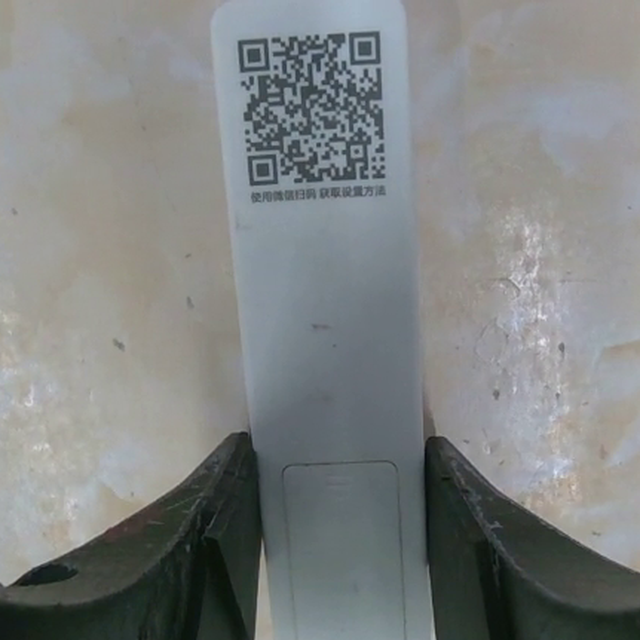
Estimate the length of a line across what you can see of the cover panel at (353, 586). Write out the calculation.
True size ≈ 2.4 cm
Opposite edges: (292, 590), (401, 583)
Size in the image = sqrt((401 - 292)^2 + (590 - 583)^2) = 109 px
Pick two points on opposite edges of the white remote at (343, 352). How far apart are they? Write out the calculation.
True size ≈ 3.4 cm
Opposite edges: (242, 358), (418, 349)
Size in the image = sqrt((418 - 242)^2 + (358 - 349)^2) = 176 px
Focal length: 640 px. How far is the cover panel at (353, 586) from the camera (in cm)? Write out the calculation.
Depth = focal length * true size / size in the image = 640 * 2.4 / 109 = 14.1 cm
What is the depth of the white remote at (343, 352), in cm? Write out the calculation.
Depth = focal length * true size / size in the image = 640 * 3.4 / 176 = 12.4 cm
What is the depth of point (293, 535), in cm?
13.5
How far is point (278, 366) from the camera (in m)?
0.13
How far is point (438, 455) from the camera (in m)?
0.13
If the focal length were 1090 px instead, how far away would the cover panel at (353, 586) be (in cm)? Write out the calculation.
Depth = focal length * true size / size in the image = 1090 * 2.4 / 109 = 24.0 cm
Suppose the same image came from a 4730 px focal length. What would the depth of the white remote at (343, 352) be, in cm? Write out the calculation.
Depth = focal length * true size / size in the image = 4730 * 3.4 / 176 = 91.4 cm
